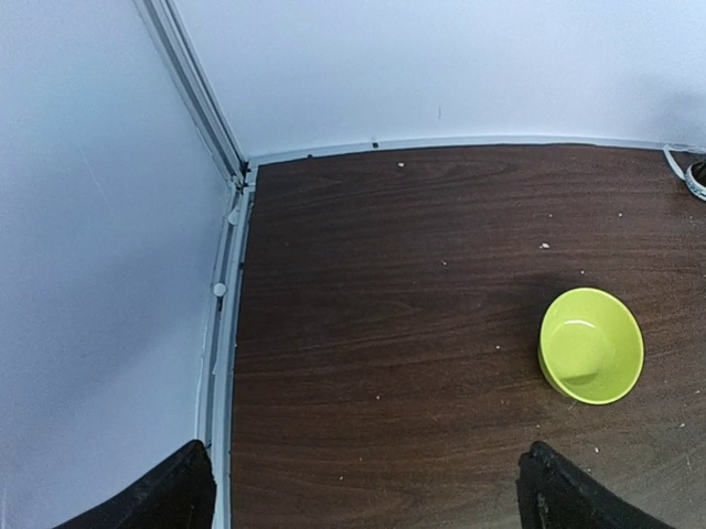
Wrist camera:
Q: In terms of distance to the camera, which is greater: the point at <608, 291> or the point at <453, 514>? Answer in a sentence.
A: The more distant is the point at <608, 291>.
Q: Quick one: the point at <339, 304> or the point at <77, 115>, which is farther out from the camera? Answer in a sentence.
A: That's the point at <339, 304>.
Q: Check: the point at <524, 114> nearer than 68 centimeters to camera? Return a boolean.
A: true
